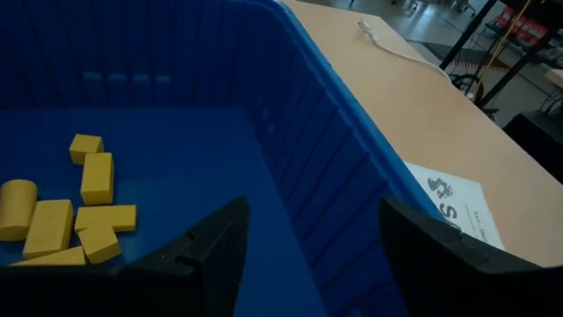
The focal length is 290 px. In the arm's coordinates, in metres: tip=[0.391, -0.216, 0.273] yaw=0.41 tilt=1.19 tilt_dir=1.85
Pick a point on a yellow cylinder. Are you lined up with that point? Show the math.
Yellow cylinder: at (18, 190)
Spot straight below the gripper: below the picture
Offset right in the picture ≈ -0.243 m
Offset up in the picture ≈ 0.134 m
Picture right, in the arm's axes = (cos(yaw), sin(yaw)) = (cos(0.41), sin(0.41)) = (0.917, 0.399)
Picture up, in the arm's axes = (-sin(yaw), cos(yaw)) = (-0.399, 0.917)
Move = offset right * picture right + offset up * picture up = -0.243 * (0.917, 0.399) + 0.134 * (-0.399, 0.917) = (-0.276, 0.026) m
Target = tip + move = (0.391, -0.216) + (-0.276, 0.026) = (0.115, -0.190) m
Length of the move = sqrt((-0.276)^2 + 0.026^2) = 0.277 m
Lined up (within 0.02 m)? 0.277 >= 0.02, so no
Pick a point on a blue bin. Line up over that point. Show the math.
Blue bin: at (198, 79)
Spot straight below the gripper: below the picture
Offset right in the picture ≈ -0.100 m
Offset up in the picture ≈ 0.343 m
Picture right, in the arm's axes = (cos(yaw), sin(yaw)) = (cos(0.41), sin(0.41)) = (0.917, 0.399)
Picture up, in the arm's axes = (-sin(yaw), cos(yaw)) = (-0.399, 0.917)
Move = offset right * picture right + offset up * picture up = -0.100 * (0.917, 0.399) + 0.343 * (-0.399, 0.917) = (-0.229, 0.275) m
Target = tip + move = (0.391, -0.216) + (-0.229, 0.275) = (0.162, 0.059) m
Length of the move = sqrt((-0.229)^2 + 0.275^2) = 0.358 m
Lined up to begin with (within 0.02 m)? 0.358 >= 0.02, so no
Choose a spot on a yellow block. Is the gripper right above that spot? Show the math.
Yellow block: at (47, 240)
Spot straight below the gripper: below the picture
Offset right in the picture ≈ -0.188 m
Offset up in the picture ≈ 0.084 m
Picture right, in the arm's axes = (cos(yaw), sin(yaw)) = (cos(0.41), sin(0.41)) = (0.917, 0.399)
Picture up, in the arm's axes = (-sin(yaw), cos(yaw)) = (-0.399, 0.917)
Move = offset right * picture right + offset up * picture up = -0.188 * (0.917, 0.399) + 0.084 * (-0.399, 0.917) = (-0.206, 0.002) m
Target = tip + move = (0.391, -0.216) + (-0.206, 0.002) = (0.185, -0.214) m
Length of the move = sqrt((-0.206)^2 + 0.002^2) = 0.206 m
Lined up (within 0.02 m)? 0.206 >= 0.02, so no
